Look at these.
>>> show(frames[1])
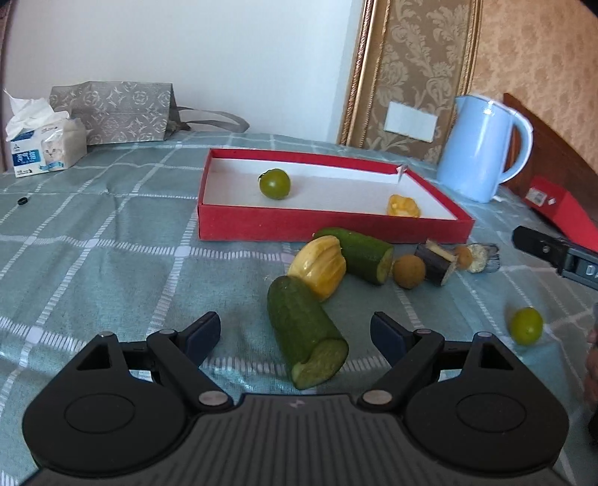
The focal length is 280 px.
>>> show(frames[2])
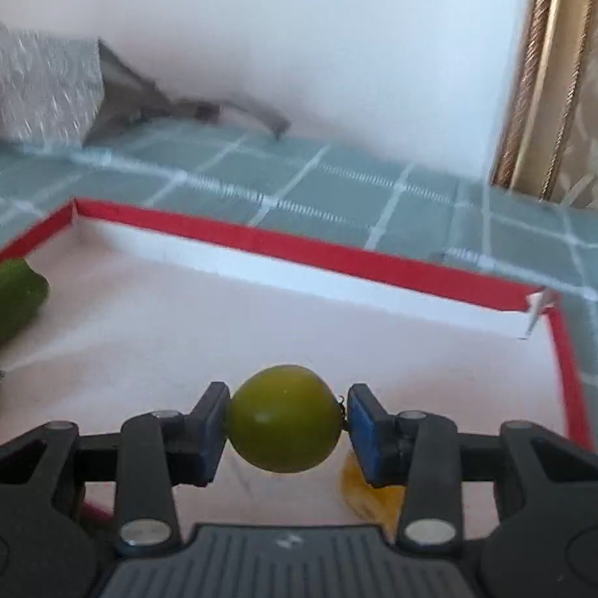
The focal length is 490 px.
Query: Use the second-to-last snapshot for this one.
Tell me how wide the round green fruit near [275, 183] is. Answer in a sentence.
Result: To grasp the round green fruit near [275, 183], the gripper must open about 3.6 cm.
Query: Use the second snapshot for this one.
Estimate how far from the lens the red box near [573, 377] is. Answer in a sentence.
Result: The image puts the red box near [573, 377] at a depth of 20.2 cm.
